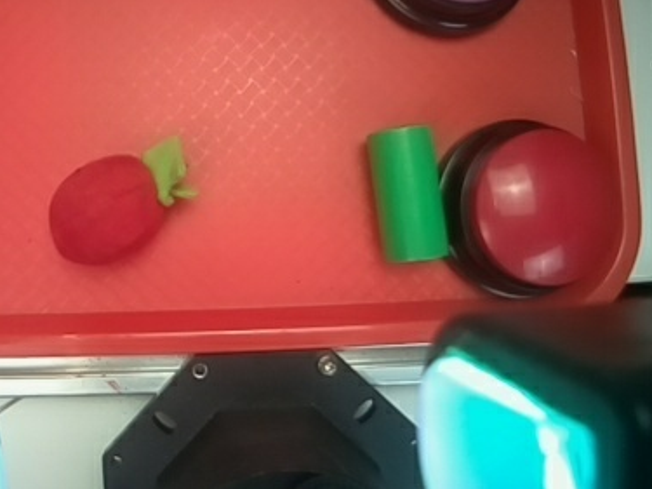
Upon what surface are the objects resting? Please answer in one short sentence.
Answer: The objects are resting on a red tray with a textured surface.
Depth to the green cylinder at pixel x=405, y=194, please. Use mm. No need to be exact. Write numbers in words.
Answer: two hundred seventy-four millimetres
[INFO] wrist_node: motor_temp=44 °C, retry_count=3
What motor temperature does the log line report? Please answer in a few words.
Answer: 44 °C
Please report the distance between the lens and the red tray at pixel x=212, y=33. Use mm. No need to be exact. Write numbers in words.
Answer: two hundred eighty-one millimetres
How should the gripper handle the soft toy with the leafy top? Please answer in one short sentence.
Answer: It should be grasped gently around its rounded body, so that the leafy top is not pulled.
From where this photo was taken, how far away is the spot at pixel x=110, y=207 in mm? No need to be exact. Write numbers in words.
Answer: two hundred forty-three millimetres
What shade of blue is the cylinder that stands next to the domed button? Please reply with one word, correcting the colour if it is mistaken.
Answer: Green
